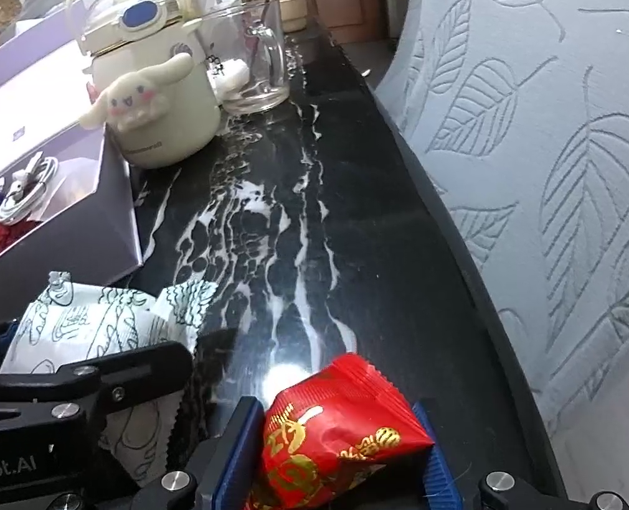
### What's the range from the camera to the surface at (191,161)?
31.0cm

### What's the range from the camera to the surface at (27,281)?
18.1cm

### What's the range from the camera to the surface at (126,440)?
11.1cm

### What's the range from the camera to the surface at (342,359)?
12.0cm

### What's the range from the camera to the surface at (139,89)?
23.8cm

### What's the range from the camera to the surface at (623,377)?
18.2cm

